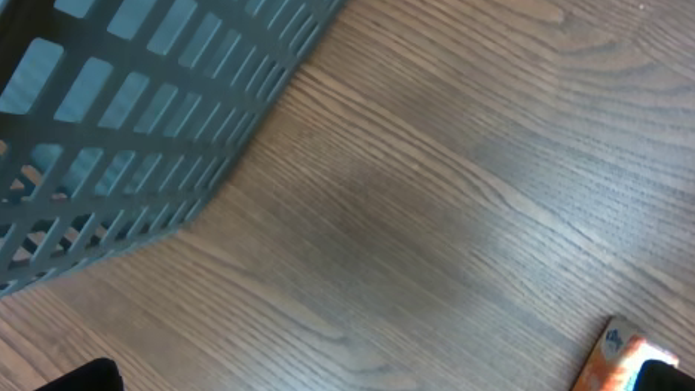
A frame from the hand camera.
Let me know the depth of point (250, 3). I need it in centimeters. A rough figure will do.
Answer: It's 24 cm away.
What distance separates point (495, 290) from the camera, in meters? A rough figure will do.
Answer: 0.34 m or so.
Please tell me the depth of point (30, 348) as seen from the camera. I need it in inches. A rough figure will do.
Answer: Roughly 17 in from the viewpoint.
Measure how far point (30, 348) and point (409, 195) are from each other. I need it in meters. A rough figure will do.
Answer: 0.36 m or so.
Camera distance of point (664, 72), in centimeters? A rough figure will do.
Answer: It's roughly 32 cm from the lens.
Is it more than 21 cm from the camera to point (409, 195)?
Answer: yes
